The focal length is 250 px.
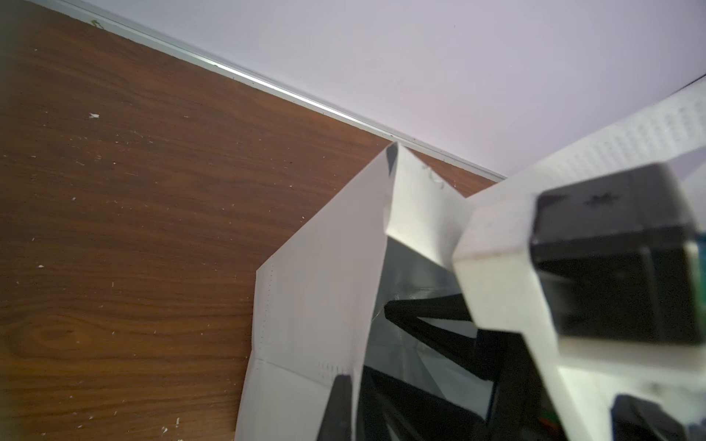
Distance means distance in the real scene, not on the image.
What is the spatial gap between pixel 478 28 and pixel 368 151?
0.824 ft

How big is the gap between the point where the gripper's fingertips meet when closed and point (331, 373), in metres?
0.009

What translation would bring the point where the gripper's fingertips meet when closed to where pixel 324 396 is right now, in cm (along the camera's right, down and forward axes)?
(-1.2, 1.1, 0.5)

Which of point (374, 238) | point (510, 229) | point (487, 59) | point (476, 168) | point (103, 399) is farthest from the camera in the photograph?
point (476, 168)

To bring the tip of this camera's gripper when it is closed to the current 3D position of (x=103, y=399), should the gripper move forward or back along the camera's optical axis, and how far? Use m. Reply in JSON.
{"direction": "forward", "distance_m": 0.125}

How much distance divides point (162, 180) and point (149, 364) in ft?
0.639

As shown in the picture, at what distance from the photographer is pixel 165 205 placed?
297mm

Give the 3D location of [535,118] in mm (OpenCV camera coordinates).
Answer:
(408, -239, 552)

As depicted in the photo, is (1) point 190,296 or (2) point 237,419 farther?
(1) point 190,296

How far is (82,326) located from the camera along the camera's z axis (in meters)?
0.230

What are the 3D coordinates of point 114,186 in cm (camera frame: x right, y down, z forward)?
(-26.9, -4.9, 27.8)

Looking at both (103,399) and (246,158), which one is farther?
(246,158)

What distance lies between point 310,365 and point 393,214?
0.079 m

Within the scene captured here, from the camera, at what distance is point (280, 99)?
44.1cm

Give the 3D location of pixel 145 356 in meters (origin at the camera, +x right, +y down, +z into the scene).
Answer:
(-0.205, 0.113, 0.244)

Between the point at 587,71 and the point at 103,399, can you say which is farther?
the point at 587,71

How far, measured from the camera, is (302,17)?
374 mm

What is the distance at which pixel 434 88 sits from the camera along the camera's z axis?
1.583 feet

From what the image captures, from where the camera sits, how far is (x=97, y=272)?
24.8 centimetres

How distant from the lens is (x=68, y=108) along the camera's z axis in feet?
0.931

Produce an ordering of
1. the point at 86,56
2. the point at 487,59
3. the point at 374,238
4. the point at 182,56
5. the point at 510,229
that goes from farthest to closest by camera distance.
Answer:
the point at 487,59 > the point at 182,56 > the point at 86,56 > the point at 374,238 > the point at 510,229

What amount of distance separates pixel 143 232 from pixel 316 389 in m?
0.285

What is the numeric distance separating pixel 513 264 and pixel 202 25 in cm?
51.0

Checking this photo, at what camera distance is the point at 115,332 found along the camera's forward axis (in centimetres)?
23.9

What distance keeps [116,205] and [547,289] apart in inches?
14.90

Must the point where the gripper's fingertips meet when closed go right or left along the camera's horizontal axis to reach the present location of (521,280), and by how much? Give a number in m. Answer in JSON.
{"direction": "right", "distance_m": 0.042}

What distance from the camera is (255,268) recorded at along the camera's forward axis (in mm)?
321
